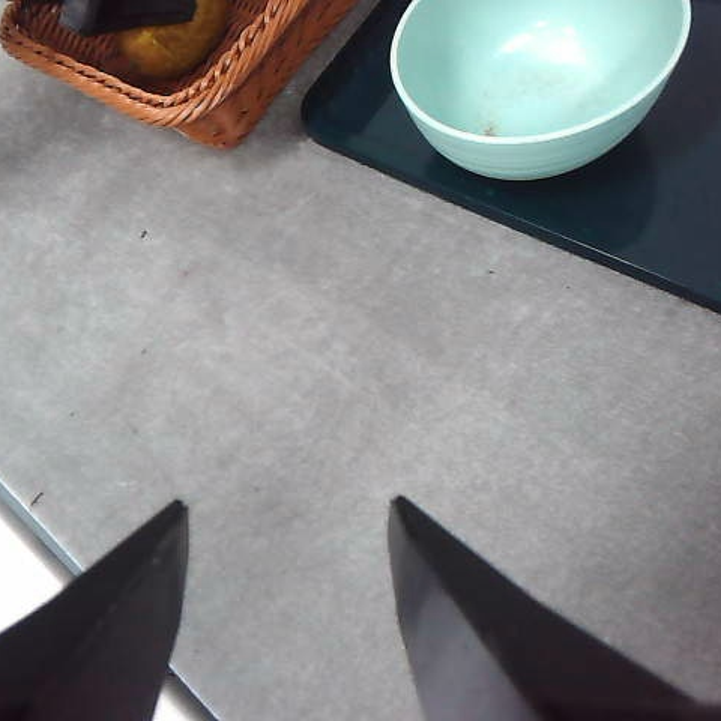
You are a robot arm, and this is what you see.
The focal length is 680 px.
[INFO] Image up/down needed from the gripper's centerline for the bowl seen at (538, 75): up
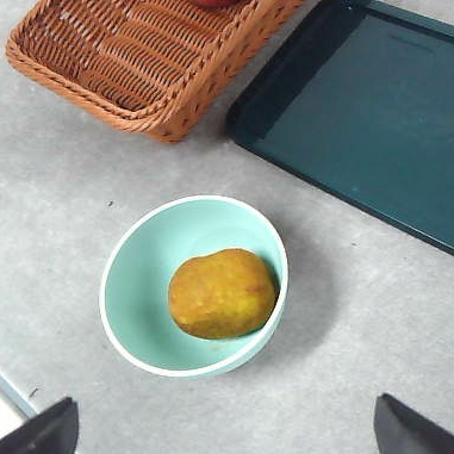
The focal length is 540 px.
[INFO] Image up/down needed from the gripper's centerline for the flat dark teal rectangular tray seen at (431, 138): up
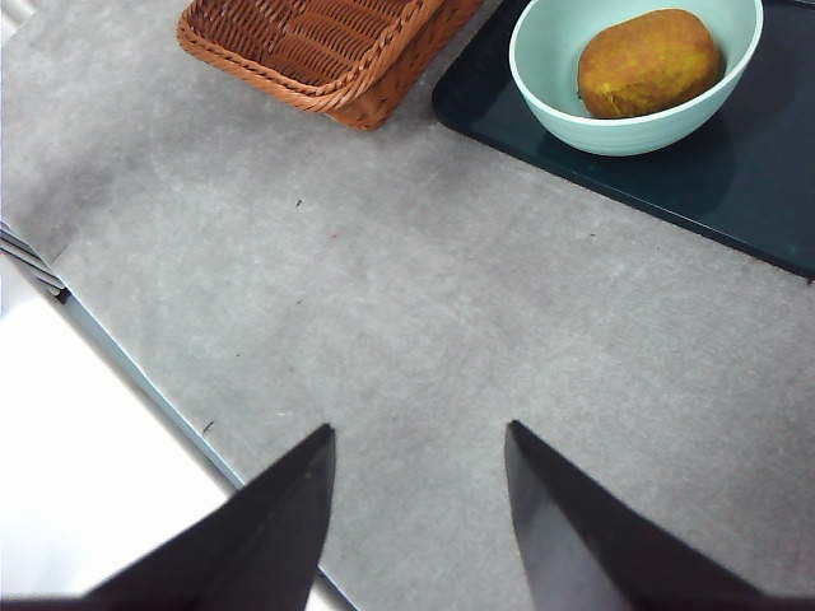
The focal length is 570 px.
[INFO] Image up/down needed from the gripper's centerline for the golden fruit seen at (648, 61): up
